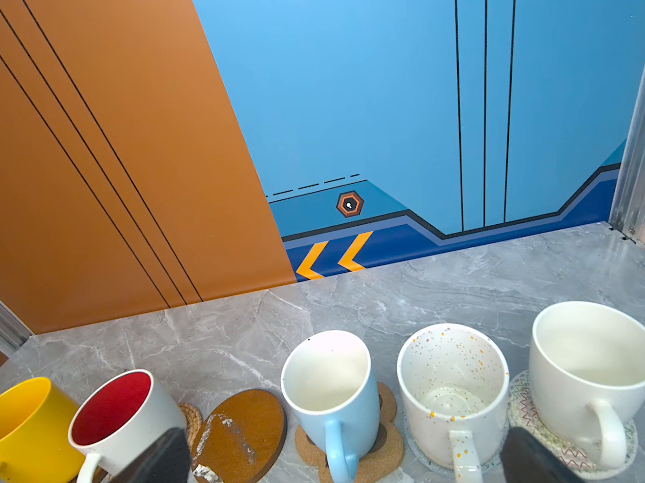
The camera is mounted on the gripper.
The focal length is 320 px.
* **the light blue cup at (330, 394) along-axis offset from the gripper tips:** 18 cm
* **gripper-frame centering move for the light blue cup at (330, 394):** Left by 2 cm, down by 18 cm
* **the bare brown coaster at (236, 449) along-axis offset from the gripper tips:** 17 cm
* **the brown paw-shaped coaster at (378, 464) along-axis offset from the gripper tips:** 13 cm
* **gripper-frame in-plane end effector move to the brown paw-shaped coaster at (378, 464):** Right by 3 cm, down by 22 cm
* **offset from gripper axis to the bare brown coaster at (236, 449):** Left by 12 cm, down by 24 cm
